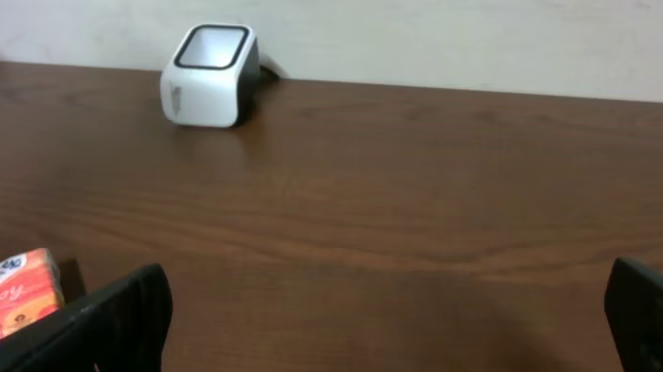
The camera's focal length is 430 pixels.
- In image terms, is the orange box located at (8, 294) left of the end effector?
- Yes.
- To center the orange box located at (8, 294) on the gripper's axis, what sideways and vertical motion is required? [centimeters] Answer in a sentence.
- It's 22.1 centimetres left and 11.5 centimetres down.
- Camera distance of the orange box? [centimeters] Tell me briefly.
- About 25.4 centimetres from the camera.
